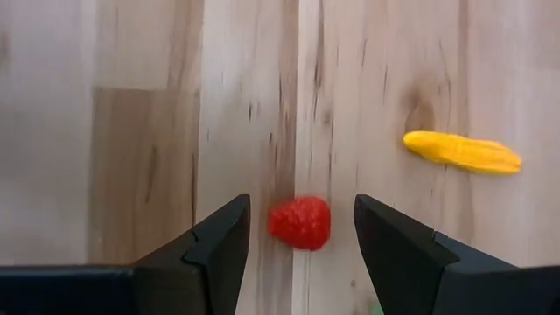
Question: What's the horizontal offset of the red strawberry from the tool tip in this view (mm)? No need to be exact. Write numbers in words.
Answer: three millimetres to the left

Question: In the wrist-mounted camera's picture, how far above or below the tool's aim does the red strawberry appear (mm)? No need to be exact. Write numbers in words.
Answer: nine millimetres down

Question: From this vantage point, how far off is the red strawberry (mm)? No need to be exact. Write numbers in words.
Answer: one hundred twenty-one millimetres

